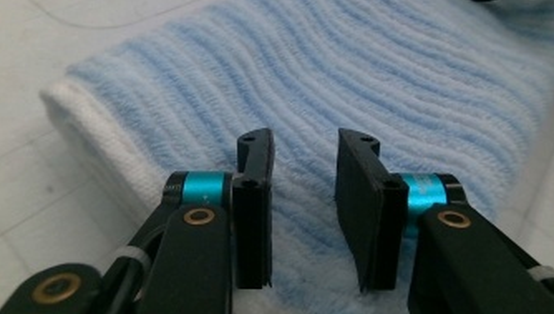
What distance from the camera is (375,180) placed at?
79 mm

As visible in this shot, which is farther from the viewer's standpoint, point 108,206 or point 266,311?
point 108,206

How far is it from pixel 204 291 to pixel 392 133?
0.104m

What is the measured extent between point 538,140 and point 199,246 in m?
0.180

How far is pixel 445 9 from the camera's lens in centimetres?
19.3

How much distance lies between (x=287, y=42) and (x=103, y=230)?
0.339ft

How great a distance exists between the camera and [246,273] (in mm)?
79

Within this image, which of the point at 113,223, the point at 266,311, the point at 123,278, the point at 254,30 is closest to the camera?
the point at 123,278

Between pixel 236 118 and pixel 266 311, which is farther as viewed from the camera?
pixel 236 118

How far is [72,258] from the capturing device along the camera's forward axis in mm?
101

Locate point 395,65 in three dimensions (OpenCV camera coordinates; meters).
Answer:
(0.055, -0.042, 0.167)

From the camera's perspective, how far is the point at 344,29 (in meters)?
0.171

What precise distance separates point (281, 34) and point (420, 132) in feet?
0.234

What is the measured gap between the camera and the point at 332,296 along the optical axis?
0.291 feet

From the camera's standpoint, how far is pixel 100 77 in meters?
0.096

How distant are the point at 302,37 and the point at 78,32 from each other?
97mm

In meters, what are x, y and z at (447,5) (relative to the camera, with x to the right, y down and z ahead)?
(0.093, -0.083, 0.194)

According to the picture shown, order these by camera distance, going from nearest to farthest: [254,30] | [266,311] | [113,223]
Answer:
[266,311], [113,223], [254,30]

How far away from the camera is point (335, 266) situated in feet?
0.306

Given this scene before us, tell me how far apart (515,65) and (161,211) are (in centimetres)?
18.4

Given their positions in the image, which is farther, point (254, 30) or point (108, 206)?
point (254, 30)

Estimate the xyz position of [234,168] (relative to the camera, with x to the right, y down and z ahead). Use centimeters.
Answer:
(-1.2, 0.3, 10.2)

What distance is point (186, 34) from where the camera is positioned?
0.129 meters
